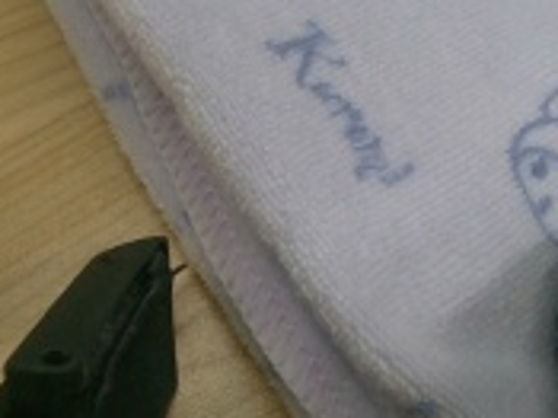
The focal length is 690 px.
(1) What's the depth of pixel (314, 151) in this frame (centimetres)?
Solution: 8.4
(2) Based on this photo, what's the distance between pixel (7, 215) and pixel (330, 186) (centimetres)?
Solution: 5.9
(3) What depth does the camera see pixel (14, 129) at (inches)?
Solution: 4.8
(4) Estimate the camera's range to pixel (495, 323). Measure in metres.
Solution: 0.081
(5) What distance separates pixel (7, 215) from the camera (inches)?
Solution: 4.5
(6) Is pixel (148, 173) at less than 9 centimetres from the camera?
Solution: nope
